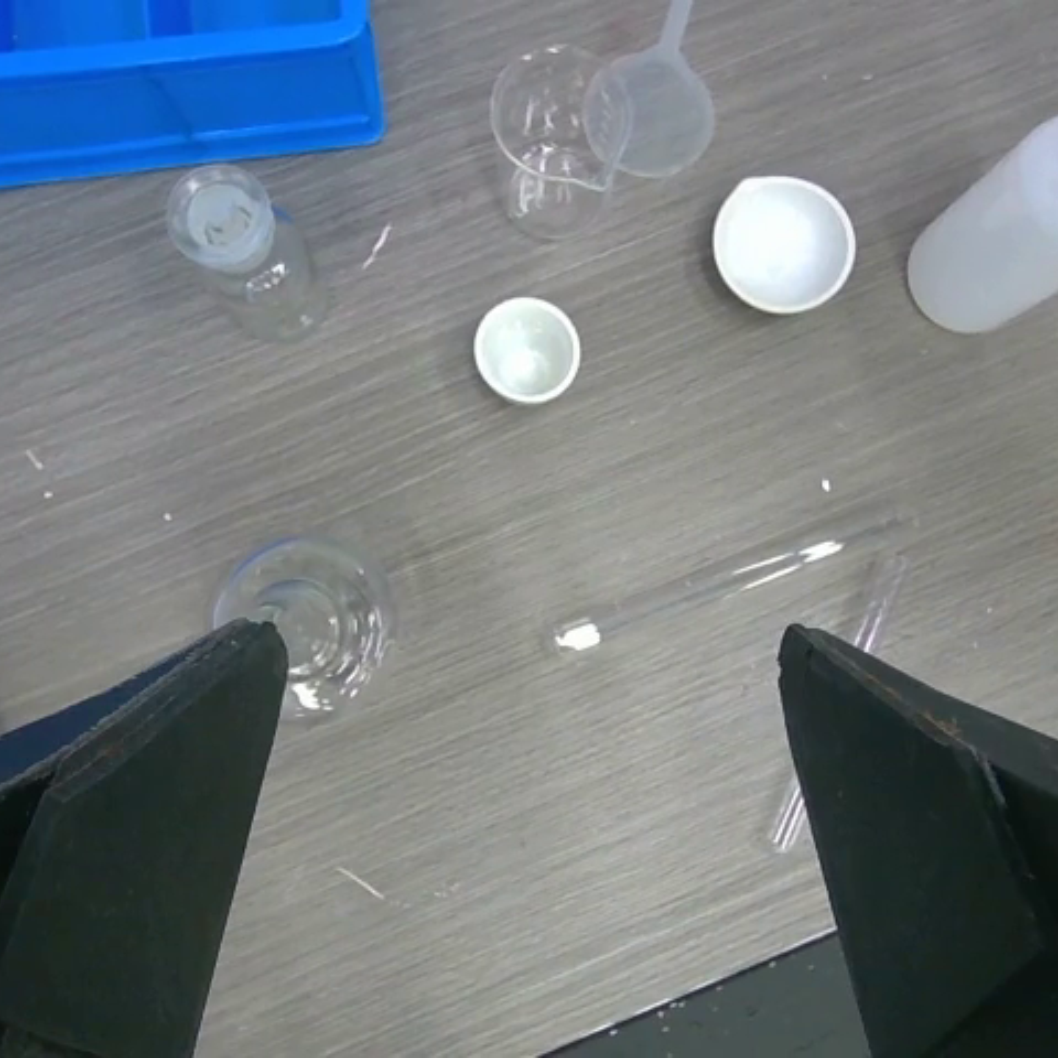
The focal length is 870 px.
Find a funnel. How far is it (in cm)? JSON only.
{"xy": [649, 106], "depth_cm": 42.0}
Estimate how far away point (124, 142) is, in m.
0.385
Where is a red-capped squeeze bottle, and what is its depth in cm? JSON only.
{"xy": [1021, 210], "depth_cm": 32.4}
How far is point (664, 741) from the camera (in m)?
0.395
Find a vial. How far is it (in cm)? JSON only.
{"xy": [243, 239], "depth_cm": 32.0}
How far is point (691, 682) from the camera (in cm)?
39.7
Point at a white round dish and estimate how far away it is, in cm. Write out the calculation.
Pixel: (785, 239)
Edges: (713, 245), (856, 245)
Size in the image = 856 − 713 = 143 px
Real size ≈ 6.5 cm
Depth = focal length × real size ÷ size in the image = 870 × 6.5 ÷ 143 = 39.5 cm
